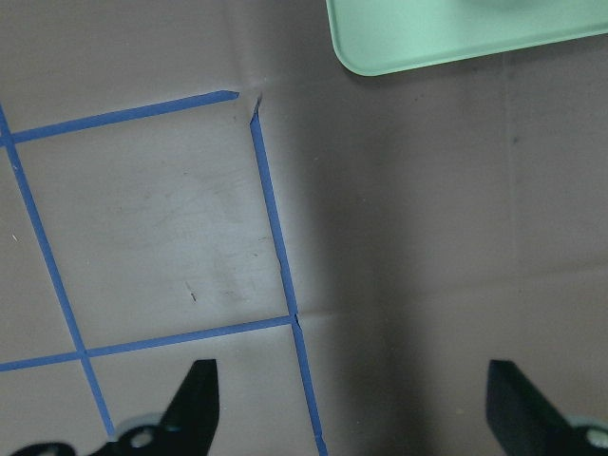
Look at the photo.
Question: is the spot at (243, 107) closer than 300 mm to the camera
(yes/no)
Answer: No

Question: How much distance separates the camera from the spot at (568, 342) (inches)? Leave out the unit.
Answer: 19.0

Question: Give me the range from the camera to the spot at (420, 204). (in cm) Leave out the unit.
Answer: 44.4

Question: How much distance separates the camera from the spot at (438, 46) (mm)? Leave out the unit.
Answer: 403

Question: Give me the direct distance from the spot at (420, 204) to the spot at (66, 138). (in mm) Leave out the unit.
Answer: 354

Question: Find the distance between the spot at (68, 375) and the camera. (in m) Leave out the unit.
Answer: 0.496

